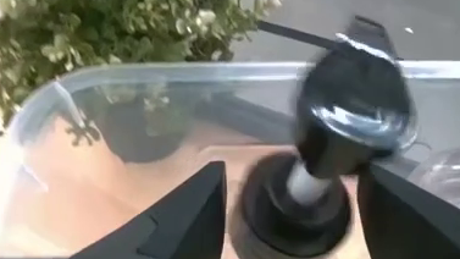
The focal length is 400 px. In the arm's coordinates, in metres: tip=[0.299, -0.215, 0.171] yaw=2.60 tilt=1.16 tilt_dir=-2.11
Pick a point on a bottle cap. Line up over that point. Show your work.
Bottle cap: at (337, 121)
Going straight down, the gripper lands at: (294, 185)
Gap right in the picture ≈ 0.008 m
Gap up in the picture ≈ 0.002 m
Picture right, in the arm's axes = (cos(yaw), sin(yaw)) = (cos(2.60), sin(2.60)) = (-0.857, 0.516)
Picture up, in the arm's axes = (-sin(yaw), cos(yaw)) = (-0.516, -0.857)
Move = gap right * picture right + gap up * picture up = 0.008 * (-0.857, 0.516) + 0.002 * (-0.516, -0.857) = (-0.008, 0.002) m
Target = tip + move = (0.299, -0.215) + (-0.008, 0.002) = (0.291, -0.213) m
Distance to move = sqrt((-0.008)^2 + 0.002^2) = 0.008 m
Lined up before the move (within 0.02 m)? 0.008 < 0.02, so yes
